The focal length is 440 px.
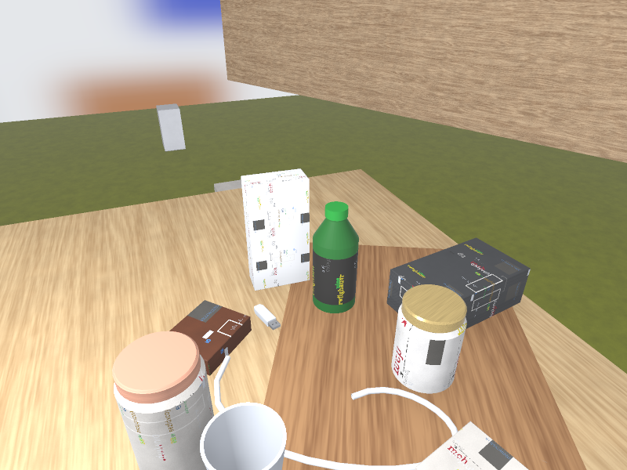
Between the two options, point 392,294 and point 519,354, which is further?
point 392,294

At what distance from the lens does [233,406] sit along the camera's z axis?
38.5 centimetres

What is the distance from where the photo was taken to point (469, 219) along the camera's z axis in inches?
97.58

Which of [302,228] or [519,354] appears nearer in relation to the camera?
[519,354]

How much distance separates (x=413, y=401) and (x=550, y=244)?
208.5 cm

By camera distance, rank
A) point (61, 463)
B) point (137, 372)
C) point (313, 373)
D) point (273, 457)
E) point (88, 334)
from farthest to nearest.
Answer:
point (88, 334) > point (313, 373) > point (61, 463) > point (273, 457) > point (137, 372)

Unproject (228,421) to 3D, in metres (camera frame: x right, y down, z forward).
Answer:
(-0.074, 0.162, 0.386)

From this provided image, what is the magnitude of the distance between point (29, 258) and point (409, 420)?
654 millimetres

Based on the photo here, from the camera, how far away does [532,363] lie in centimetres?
53.8

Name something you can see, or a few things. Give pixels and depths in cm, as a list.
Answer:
- box (215, 331): 55.0 cm
- plug (266, 316): 59.7 cm

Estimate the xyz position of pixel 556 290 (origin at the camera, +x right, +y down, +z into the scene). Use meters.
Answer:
(1.060, 0.241, 1.927)

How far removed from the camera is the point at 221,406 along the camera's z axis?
0.477 m

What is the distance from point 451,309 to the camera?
46.3 centimetres

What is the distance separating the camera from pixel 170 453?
0.360m

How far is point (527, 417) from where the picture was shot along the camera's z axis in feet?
1.549

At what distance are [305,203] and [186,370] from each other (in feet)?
1.055

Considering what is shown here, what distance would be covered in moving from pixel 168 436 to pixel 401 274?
13.91 inches

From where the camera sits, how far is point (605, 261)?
2122mm
